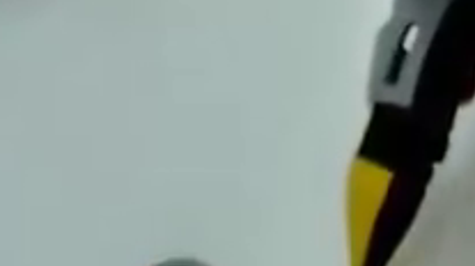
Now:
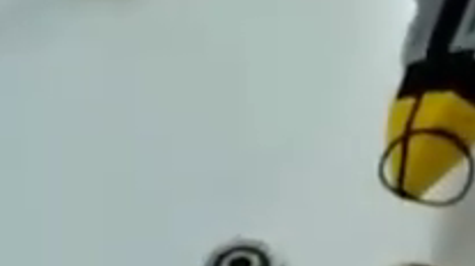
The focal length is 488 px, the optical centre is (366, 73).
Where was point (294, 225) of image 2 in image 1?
[253, 237]
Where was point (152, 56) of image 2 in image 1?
[105, 32]
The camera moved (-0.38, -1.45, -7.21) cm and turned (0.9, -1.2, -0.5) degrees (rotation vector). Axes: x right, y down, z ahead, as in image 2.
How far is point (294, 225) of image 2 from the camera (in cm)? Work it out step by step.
In image 1: (253, 237)
Lens distortion: too large to triangulate
Depth ≈ 27.2 cm
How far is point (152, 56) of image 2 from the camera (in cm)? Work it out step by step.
In image 1: (105, 32)
Lens distortion: too large to triangulate
Depth ≈ 46.3 cm
